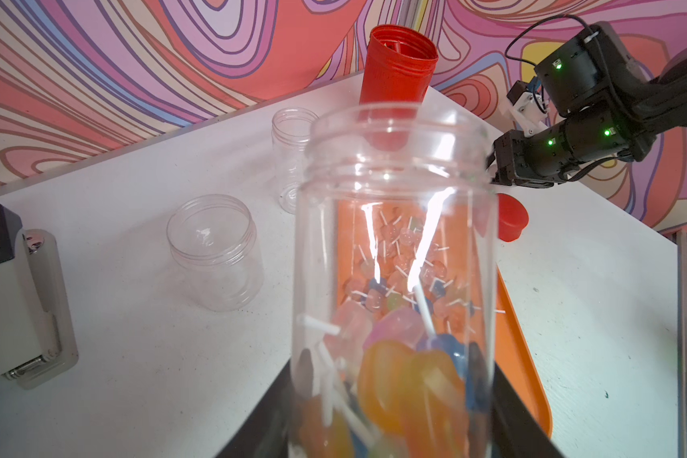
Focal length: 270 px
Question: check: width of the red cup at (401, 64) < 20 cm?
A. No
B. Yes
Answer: B.

